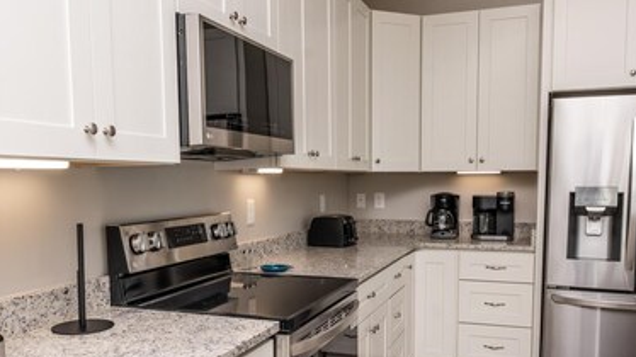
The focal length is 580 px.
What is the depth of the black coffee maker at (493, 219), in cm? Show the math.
Opposite edges: (496, 192), (496, 240)
Real size ≈ 31.2 cm
Apparent size = 240 - 192 = 48 px
Distance = focal length · real size / apparent size = 580 · 31.2 / 48 = 377.0 cm
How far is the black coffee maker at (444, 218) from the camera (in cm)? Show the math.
Opposite edges: (442, 192), (442, 239)
Real size ≈ 32.1 cm
Apparent size = 239 - 192 = 47 px
Distance = focal length · real size / apparent size = 580 · 32.1 / 47 = 396.1 cm
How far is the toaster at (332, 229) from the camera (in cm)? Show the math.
Opposite edges: (306, 231), (357, 231)
Real size ≈ 30.0 cm
Apparent size = 357 - 306 = 51 px
Distance = focal length · real size / apparent size = 580 · 30.0 / 51 = 341.2 cm
